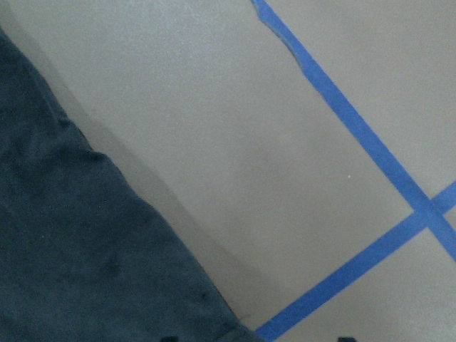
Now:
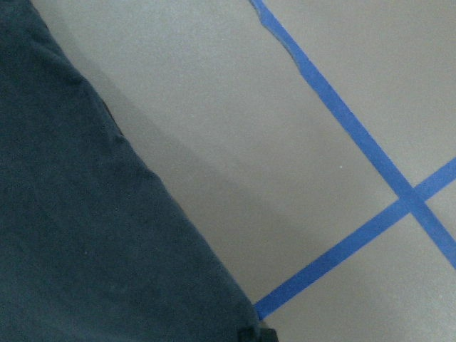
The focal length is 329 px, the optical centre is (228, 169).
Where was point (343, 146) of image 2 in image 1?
[351, 153]
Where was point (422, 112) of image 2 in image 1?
[438, 116]
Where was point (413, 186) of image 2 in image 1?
[430, 197]
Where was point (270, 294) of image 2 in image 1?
[271, 320]
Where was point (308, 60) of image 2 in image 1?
[311, 58]
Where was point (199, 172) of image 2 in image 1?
[191, 183]
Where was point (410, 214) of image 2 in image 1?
[427, 228]
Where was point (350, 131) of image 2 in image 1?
[359, 137]
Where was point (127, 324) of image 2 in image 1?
out of view
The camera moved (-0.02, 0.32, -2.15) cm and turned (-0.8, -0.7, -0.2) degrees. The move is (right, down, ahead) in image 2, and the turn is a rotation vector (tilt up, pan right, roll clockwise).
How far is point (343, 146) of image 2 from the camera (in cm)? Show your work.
In image 1: (351, 153)
Lens distortion: small
Corrected for the turn = (351, 153) rotated by (0.8, 0.7, 0.2) degrees = (356, 149)
Shift in x = 356 - 343 = 13 px
Pixels from centre = 356 - 228 = 128 px
Depth = (focal length * move right - pixels from centre * move ahead) / shift = (329 * (-0.02) - 128 * (-2.15)) / 13 = (-6.58 - (-275.2)) / 13 = 268.62 / 13 = 20.7 cm
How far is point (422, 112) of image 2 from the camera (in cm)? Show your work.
In image 1: (438, 116)
Lens distortion: small
Corrected for the turn = (438, 116) rotated by (0.8, 0.7, 0.2) degrees = (444, 112)
Shift in x = 444 - 422 = 22 px
Pixels from centre = 444 - 228 = 216 px
Depth = (focal length * move right - pixels from centre * move ahead) / shift = (329 * (-0.02) - 216 * (-2.15)) / 22 = (-6.58 - (-464.4)) / 22 = 457.82 / 22 = 20.8 cm
